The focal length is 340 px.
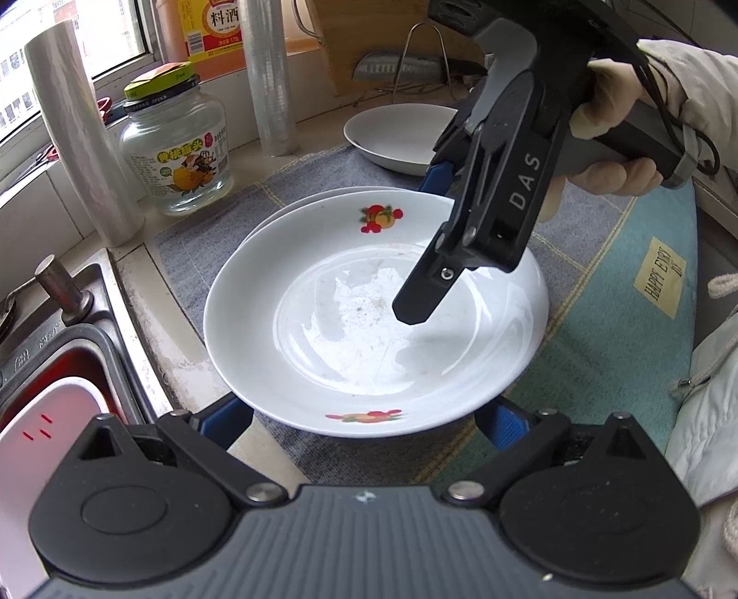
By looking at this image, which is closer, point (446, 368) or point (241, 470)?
point (241, 470)

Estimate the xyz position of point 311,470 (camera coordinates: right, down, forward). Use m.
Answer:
(-0.028, 0.084, 0.165)

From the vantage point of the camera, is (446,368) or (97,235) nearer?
(446,368)

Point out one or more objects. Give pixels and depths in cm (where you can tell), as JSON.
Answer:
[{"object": "white top plate", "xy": [359, 331], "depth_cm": 18.2}, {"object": "teal cloth", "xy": [614, 323], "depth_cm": 22.0}, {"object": "glass jar", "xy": [177, 147]}]

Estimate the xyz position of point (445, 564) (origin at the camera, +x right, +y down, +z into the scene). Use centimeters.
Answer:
(1.3, 4.0, 4.3)

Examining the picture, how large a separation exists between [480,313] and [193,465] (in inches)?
5.99

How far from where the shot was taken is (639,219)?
30.9 cm

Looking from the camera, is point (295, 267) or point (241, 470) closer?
point (241, 470)

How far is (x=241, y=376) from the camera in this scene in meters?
0.140

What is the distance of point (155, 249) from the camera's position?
0.290 meters

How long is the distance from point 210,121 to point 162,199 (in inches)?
3.72

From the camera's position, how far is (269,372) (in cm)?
15.6

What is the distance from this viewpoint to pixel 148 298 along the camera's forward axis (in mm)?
250

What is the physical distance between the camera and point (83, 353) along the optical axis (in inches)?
8.84

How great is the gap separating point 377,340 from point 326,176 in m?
0.234

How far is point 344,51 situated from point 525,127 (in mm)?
377

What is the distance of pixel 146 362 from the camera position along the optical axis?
8.02 inches

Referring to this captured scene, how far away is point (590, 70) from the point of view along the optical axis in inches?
4.61
